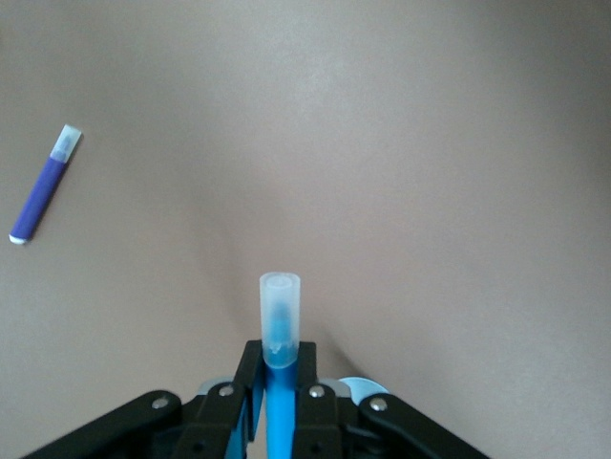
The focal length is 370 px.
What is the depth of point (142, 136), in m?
0.361
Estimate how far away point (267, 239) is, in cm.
34.3
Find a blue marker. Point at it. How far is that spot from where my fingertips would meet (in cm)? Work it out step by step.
Where the fingertips would meet: at (283, 365), depth: about 16.4 cm
Blue marker: at (50, 177), depth: about 36.5 cm
Ahead = object depth - fingertip depth = 36.5 - 16.4 = 20.1 cm
Right of the fingertips: about -24.6 cm
Down from the fingertips: about -11.3 cm
Distance = sqrt(ahead^2 + right^2 + down^2) = sqrt(20.1^2 + (-24.6)^2 + (-11.3)^2) = 33.7 cm
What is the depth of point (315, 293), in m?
0.337
